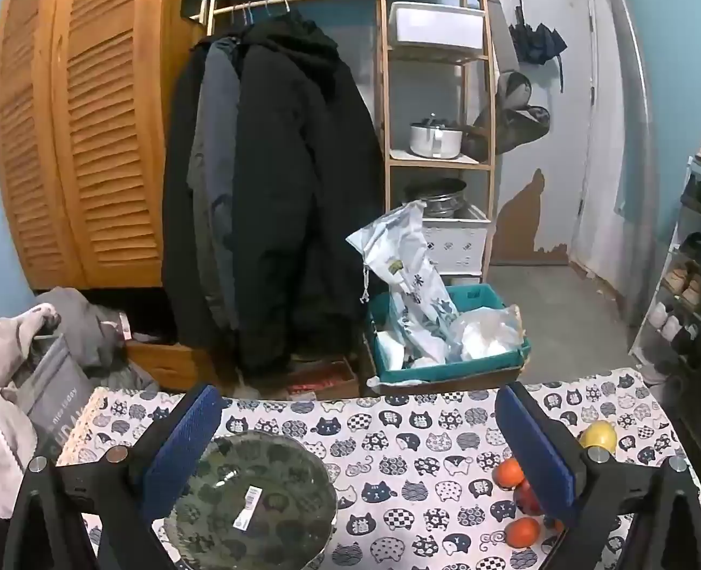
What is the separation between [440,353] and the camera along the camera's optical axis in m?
0.701

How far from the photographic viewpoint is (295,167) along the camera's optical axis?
60.9cm

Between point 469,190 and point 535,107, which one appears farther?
point 469,190

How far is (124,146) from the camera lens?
0.593 m

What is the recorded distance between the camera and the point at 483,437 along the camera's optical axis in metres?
0.471

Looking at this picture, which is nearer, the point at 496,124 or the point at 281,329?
the point at 281,329

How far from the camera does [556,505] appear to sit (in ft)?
0.194

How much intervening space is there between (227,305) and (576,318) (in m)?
1.501

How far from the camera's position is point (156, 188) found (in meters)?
0.647

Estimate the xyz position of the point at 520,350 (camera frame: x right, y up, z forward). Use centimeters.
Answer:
(37.5, -14.5, 65.5)

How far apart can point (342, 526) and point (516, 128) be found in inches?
39.30

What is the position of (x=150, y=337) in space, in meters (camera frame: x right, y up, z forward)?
(-0.654, -0.169, 0.934)

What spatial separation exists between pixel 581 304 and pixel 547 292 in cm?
20.7

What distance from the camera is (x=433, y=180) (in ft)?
3.288

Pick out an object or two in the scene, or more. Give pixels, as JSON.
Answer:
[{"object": "glass bowl", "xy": [250, 511]}]

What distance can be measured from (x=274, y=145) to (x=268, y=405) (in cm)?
47.3

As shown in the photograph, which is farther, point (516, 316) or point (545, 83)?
point (545, 83)

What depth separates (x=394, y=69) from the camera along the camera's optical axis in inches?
36.15
